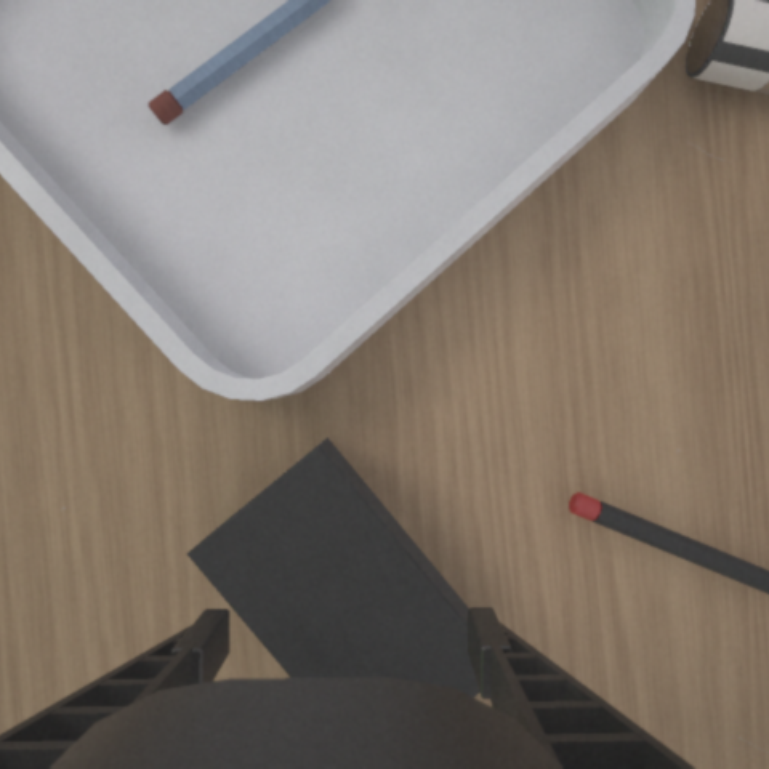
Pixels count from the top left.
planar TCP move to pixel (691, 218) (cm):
right 11.9 and up 12.5
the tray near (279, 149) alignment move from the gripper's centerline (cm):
left 2.7 and up 14.6
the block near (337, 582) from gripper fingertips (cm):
1.9
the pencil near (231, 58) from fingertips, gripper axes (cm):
left 4.1, up 17.3 and forward 3.5
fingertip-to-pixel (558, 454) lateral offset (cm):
right 7.1
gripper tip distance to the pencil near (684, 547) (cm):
11.9
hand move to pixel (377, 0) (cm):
right 0.7, up 19.8 and forward 4.4
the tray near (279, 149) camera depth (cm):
19.3
